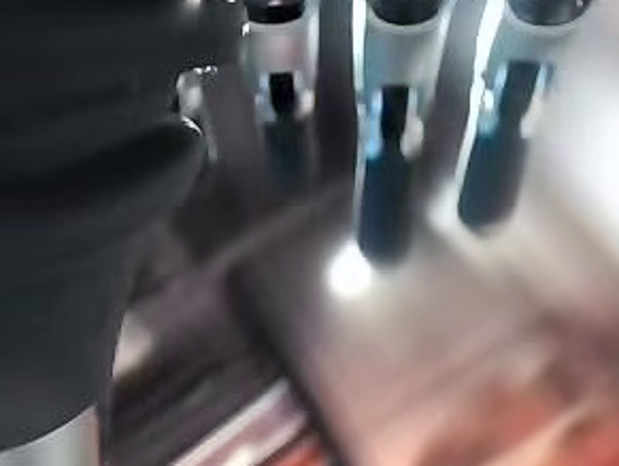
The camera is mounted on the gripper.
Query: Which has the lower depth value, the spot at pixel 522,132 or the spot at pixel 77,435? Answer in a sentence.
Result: The spot at pixel 77,435 sits closer.
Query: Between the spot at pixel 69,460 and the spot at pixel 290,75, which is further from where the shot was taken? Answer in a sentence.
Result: It would be the spot at pixel 290,75.
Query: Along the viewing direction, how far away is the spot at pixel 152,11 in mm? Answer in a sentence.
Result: The depth is 61 mm.
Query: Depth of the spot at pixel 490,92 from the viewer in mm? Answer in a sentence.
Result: It's about 147 mm away.
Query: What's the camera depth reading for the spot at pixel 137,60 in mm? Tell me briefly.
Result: Depth: 63 mm.
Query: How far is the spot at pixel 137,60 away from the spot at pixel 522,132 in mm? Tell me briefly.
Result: Somewhere around 110 mm.
